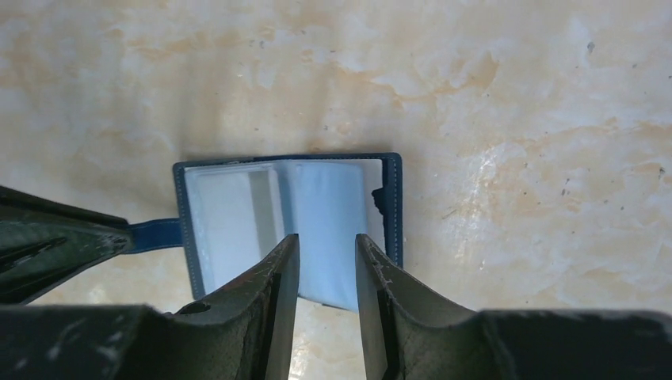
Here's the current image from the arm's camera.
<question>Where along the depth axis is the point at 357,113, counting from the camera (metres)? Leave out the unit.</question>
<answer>0.219</answer>
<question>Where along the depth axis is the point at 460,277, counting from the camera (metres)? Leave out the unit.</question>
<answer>0.232</answer>
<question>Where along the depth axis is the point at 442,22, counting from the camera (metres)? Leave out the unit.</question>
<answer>0.200</answer>
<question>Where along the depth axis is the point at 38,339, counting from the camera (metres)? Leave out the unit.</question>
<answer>0.031</answer>
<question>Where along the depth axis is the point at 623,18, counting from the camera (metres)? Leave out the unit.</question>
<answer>0.185</answer>
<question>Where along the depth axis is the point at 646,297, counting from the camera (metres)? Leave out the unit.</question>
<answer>0.214</answer>
